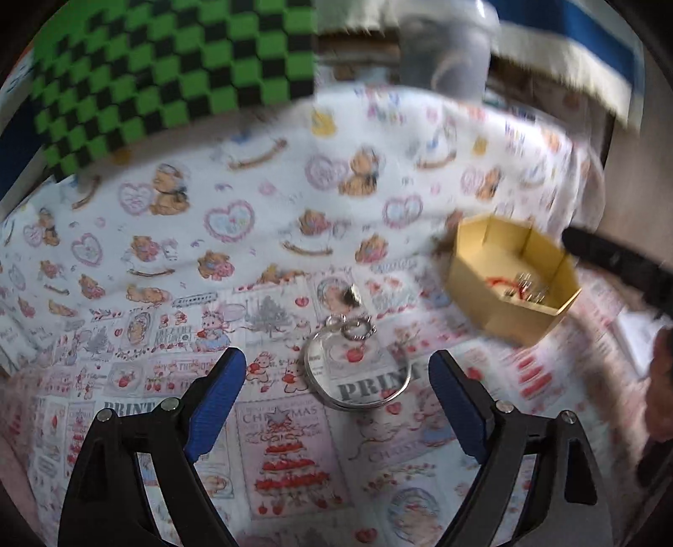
Is point (242, 350) farther from the camera than point (319, 491)? Answer yes or no.
Answer: Yes.
Could you estimate how far point (237, 384) is from the camera?
Answer: 98 millimeters.
Please tell me the depth of point (291, 67) as seen from the camera.
Answer: 92 millimeters.
I'm trying to figure out if point (228, 461) or point (450, 203) is closer to the camera. Which?
Answer: Point (228, 461).
Camera distance of point (189, 315)?
Answer: 181 millimeters.
Estimate, in the real 3D scene, the distance from point (319, 491) to point (291, 67).
Answer: 212 millimeters.
